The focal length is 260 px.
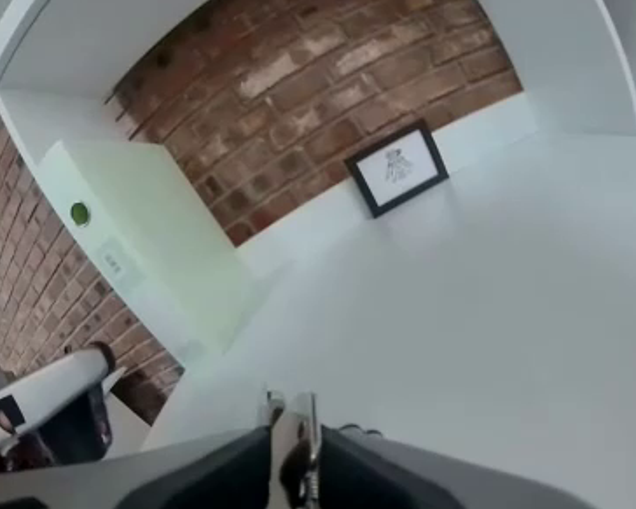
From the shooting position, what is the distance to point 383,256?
1.030 feet

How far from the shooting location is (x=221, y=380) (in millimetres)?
254

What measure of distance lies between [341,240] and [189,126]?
39.8 cm

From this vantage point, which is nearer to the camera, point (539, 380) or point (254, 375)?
point (539, 380)

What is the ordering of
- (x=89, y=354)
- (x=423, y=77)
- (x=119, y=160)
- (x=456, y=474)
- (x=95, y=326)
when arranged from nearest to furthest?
(x=456, y=474)
(x=89, y=354)
(x=119, y=160)
(x=423, y=77)
(x=95, y=326)

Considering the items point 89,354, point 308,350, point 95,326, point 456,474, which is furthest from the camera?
point 95,326

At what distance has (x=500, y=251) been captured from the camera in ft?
0.665

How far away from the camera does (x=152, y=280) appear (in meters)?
0.262

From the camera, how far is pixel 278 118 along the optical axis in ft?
1.664

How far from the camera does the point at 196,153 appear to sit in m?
0.525

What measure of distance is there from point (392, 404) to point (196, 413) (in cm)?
20.2

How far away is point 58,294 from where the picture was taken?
641 mm

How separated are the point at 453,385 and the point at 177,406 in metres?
0.286

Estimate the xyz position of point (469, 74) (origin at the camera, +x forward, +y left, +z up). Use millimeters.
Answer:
(469, -308, 379)

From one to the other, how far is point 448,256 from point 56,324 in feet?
3.856

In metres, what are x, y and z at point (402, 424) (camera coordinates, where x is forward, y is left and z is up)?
(0.118, -0.046, -0.087)

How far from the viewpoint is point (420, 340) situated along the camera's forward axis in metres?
0.167

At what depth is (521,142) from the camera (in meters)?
0.416

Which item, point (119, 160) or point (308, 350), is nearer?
point (308, 350)

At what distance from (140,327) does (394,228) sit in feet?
2.449

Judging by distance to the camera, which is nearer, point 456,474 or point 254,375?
point 456,474

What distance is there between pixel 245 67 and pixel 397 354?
1.871 feet

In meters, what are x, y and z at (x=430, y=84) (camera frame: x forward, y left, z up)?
(0.481, -0.224, 0.344)
